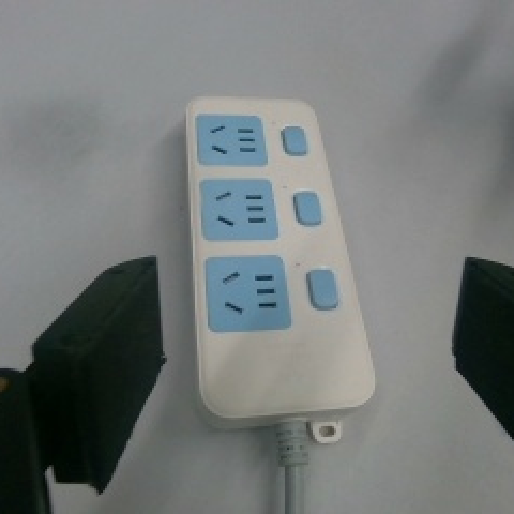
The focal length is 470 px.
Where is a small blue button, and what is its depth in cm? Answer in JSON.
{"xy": [322, 283], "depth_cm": 20.2}
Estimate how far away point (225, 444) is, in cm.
19.3
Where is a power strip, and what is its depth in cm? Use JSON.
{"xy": [285, 358], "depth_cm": 18.5}
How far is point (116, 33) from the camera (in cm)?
30.2
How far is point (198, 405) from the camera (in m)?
0.182
